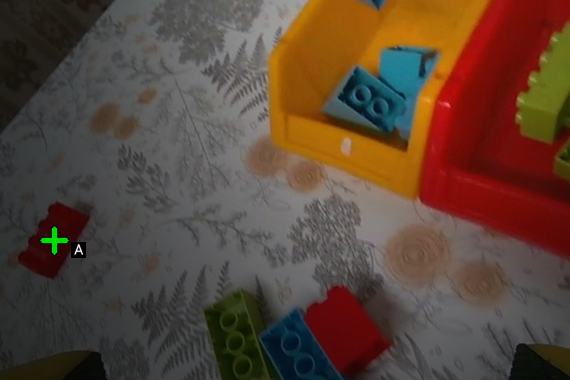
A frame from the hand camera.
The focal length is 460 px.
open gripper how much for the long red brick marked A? roughly 0.036 meters
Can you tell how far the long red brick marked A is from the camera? roughly 0.403 meters
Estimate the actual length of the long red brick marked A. roughly 0.064 meters
